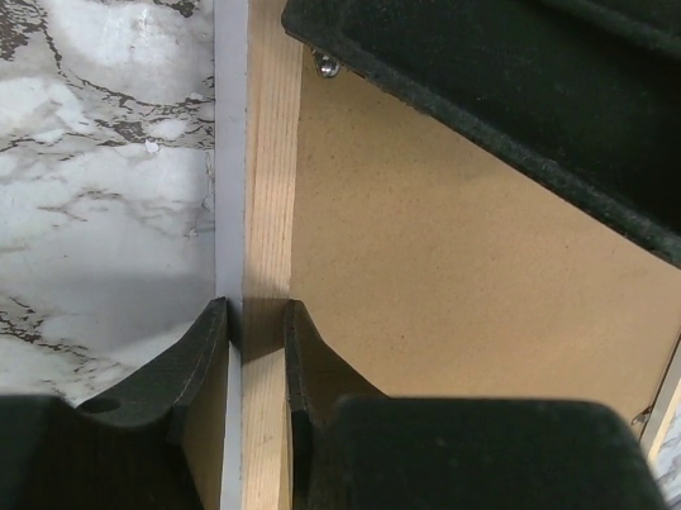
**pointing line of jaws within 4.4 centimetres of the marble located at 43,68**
Nope

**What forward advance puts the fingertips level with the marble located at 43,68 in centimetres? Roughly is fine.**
Around 2 centimetres

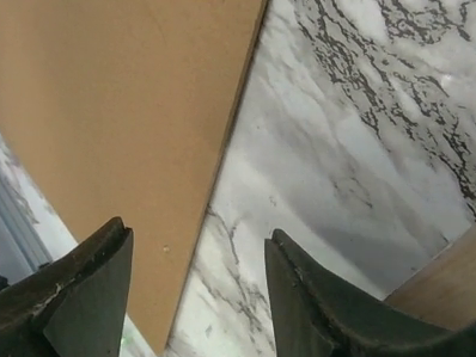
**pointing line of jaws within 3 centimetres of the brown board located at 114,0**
Nope

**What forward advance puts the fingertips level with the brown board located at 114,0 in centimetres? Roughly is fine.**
Around 11 centimetres

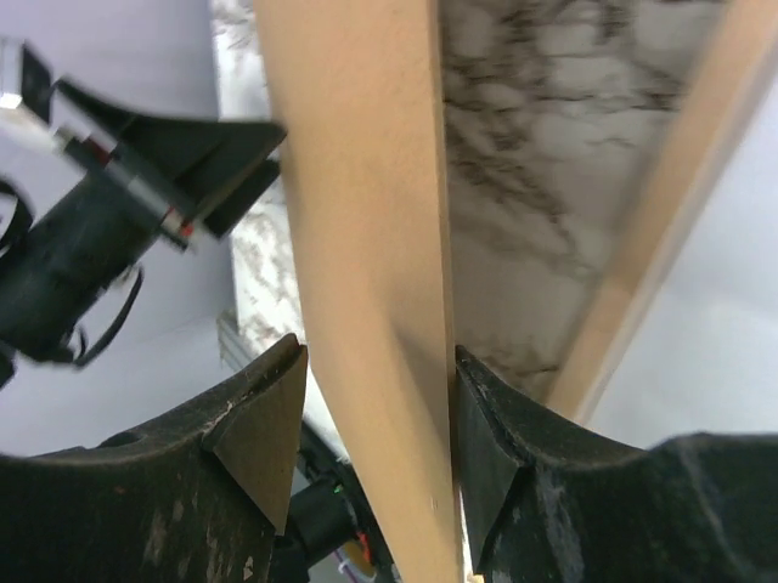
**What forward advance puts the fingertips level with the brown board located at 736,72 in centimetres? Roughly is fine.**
Around 7 centimetres

